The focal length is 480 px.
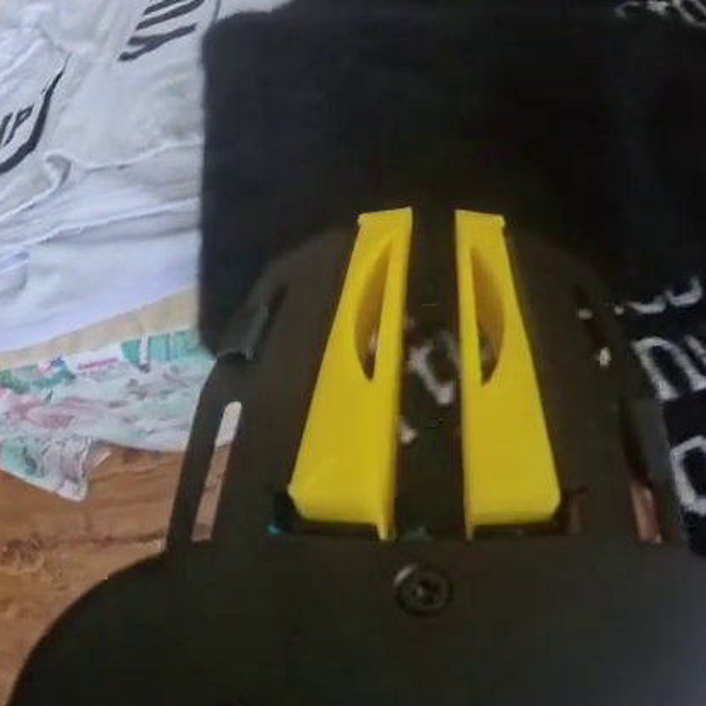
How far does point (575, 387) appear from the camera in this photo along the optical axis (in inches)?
2.99

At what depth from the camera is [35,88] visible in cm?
44.6

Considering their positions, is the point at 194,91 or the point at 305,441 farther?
the point at 194,91

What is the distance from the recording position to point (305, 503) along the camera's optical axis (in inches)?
2.84

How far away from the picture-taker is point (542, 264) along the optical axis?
0.09 m

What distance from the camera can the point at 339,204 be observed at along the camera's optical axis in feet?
0.86

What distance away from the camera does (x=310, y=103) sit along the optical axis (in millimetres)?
274

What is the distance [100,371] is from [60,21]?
1.616 ft

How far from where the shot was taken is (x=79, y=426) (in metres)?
0.44

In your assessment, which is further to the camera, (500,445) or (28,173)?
(28,173)

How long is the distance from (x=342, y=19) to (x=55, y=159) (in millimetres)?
266

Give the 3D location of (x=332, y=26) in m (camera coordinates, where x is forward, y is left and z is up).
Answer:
(0.286, 0.022, 0.224)

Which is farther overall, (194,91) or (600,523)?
(194,91)

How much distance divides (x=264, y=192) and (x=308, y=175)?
0.03m

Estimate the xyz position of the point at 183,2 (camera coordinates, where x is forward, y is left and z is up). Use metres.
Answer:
(0.424, 0.207, 0.364)

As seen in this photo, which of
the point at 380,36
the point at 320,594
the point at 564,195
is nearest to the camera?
the point at 320,594

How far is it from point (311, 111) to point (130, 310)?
185 mm

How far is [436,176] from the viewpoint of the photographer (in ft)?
0.83

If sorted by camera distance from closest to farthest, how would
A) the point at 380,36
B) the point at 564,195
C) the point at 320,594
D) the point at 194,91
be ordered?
1. the point at 320,594
2. the point at 564,195
3. the point at 380,36
4. the point at 194,91

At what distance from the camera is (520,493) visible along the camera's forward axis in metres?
0.07

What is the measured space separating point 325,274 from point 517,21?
0.926 feet

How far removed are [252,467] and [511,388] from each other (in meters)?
0.04

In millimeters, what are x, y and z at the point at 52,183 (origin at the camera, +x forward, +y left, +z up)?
(363, 266, 125)
